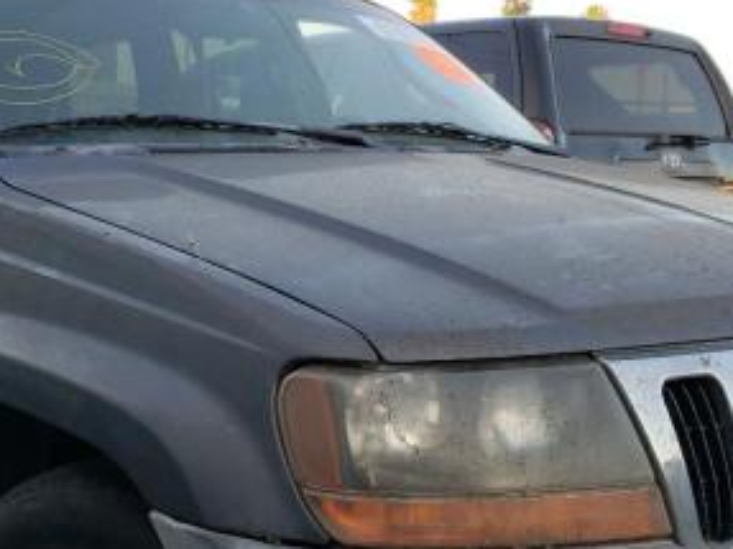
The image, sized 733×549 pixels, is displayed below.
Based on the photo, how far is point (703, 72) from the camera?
7268 mm

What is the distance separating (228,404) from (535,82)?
5.05 m

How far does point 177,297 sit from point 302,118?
1266mm

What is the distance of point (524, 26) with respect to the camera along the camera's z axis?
681cm

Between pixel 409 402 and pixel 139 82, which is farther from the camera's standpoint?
pixel 139 82

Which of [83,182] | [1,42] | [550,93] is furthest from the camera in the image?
[550,93]

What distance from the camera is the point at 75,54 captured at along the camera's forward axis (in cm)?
297

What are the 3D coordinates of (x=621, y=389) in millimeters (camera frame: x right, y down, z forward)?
(367, 166, 1850)

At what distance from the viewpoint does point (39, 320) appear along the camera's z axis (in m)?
2.19

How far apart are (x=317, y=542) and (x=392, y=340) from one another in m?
0.30

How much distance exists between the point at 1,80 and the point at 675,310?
1606mm

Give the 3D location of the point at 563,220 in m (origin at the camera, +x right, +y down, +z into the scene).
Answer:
(0.35, -0.09, 2.35)

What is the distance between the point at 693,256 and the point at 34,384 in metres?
1.13

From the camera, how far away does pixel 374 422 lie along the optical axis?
176 cm

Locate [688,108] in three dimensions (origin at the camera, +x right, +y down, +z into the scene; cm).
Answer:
(174, -89, 714)

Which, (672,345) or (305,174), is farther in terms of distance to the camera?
(305,174)

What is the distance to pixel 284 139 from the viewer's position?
297 cm

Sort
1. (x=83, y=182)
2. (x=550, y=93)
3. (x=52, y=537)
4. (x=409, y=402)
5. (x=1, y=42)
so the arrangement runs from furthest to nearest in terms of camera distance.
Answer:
(x=550, y=93) > (x=1, y=42) > (x=83, y=182) > (x=52, y=537) > (x=409, y=402)

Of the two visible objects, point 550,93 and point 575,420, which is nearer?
point 575,420

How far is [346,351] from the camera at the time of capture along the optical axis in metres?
1.76

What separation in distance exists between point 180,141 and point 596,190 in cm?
91

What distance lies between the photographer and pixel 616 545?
1.80 meters

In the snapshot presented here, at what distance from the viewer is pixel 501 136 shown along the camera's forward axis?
11.3ft
